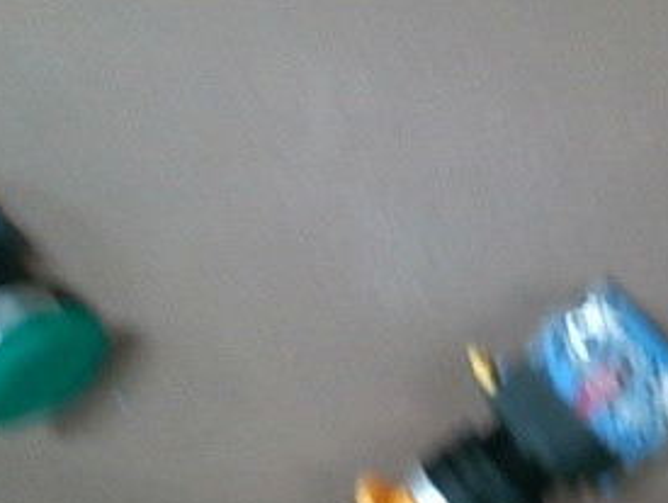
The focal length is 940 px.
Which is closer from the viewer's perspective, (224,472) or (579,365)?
(579,365)

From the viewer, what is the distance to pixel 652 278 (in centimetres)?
22.1

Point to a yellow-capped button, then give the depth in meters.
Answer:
(530,445), 0.199 meters

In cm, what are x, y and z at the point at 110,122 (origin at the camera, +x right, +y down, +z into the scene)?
(-6.0, -3.5, 26.9)

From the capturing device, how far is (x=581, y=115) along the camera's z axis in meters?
0.230

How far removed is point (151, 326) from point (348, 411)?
5.9cm

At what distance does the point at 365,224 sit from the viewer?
0.801 ft

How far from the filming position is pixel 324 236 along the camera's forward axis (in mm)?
247

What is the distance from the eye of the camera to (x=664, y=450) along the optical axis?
0.710 feet

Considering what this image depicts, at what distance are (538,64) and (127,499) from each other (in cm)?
15.7

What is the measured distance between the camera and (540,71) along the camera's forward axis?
0.767 feet

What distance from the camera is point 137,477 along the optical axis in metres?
0.257

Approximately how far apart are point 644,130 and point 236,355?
11.9 cm

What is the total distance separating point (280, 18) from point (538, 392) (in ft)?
0.406

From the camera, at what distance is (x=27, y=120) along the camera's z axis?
27.7 cm

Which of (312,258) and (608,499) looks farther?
(312,258)

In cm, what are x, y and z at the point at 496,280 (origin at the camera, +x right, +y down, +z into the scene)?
(4.1, 0.7, 23.2)

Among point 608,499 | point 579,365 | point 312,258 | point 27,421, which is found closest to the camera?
point 579,365
